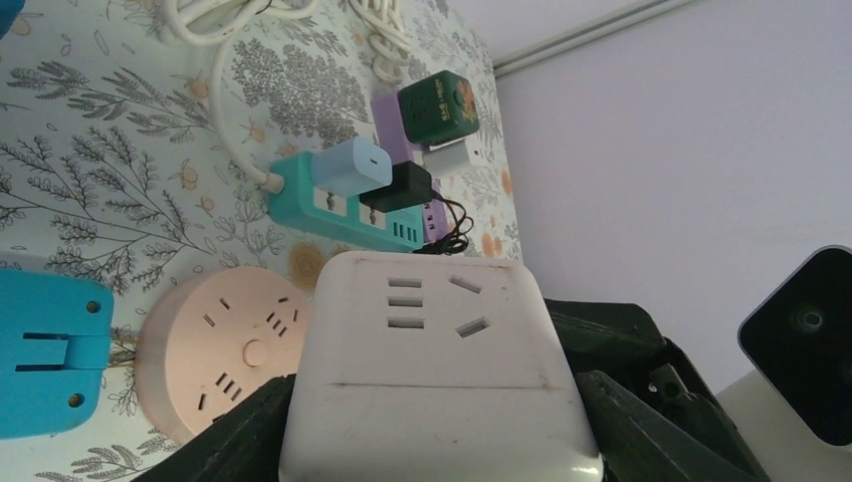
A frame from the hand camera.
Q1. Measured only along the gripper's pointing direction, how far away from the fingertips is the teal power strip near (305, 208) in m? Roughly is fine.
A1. 0.21

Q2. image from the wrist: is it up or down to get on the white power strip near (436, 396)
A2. up

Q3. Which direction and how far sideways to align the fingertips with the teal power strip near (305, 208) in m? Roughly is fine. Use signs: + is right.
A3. -0.09

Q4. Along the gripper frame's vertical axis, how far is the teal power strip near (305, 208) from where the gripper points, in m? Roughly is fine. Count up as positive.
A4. -0.04

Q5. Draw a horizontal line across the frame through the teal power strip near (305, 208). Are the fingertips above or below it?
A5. below

